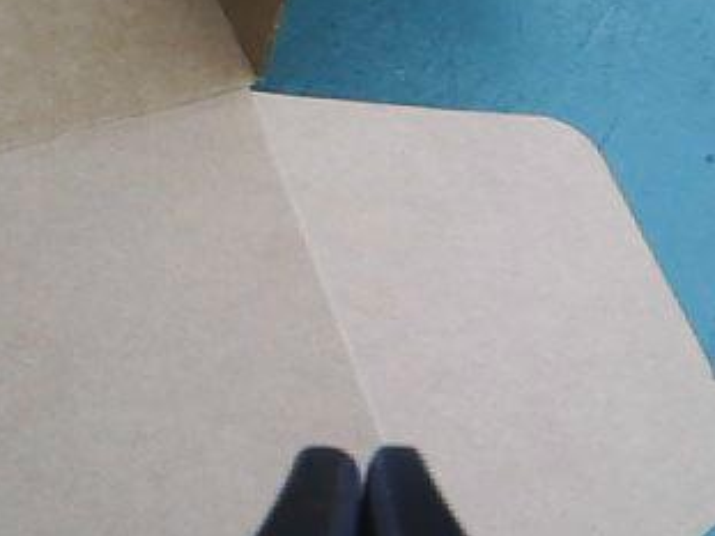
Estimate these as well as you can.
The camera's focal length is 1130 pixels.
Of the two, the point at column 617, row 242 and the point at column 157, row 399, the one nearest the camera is the point at column 157, row 399.
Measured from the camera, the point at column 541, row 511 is 29.5 cm away.
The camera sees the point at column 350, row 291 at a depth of 32.0 cm.
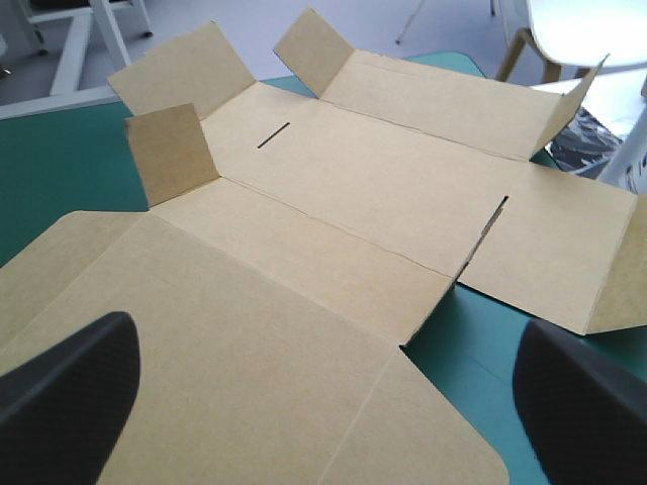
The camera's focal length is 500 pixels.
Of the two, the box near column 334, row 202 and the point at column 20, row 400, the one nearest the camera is the point at column 20, row 400.
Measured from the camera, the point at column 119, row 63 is 171.2 cm away.
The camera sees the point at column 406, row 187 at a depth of 51.4 cm.
